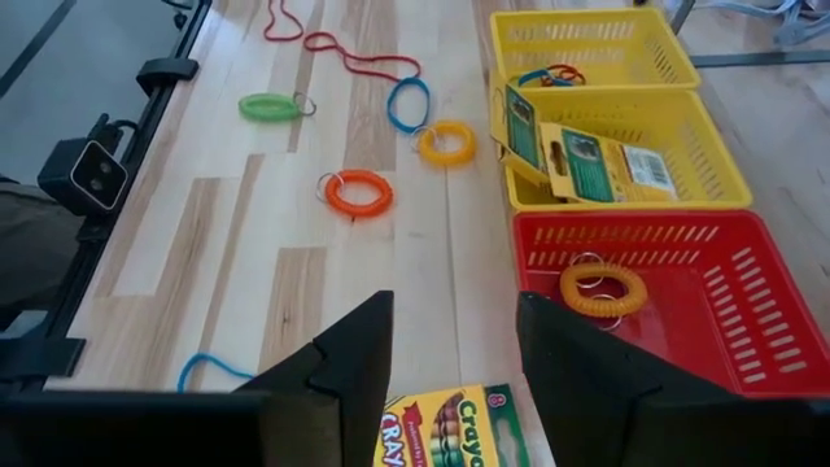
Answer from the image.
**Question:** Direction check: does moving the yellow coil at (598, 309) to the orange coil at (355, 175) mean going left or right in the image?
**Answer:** Left.

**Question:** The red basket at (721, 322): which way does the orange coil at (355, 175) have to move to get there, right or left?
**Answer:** Right.

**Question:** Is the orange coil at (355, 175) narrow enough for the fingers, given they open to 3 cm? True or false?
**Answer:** False.

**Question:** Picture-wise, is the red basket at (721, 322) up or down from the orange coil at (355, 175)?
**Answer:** Down.

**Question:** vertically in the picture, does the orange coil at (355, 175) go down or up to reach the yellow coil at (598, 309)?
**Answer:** Down.

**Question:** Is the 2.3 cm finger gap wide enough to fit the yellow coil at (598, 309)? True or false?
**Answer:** False.

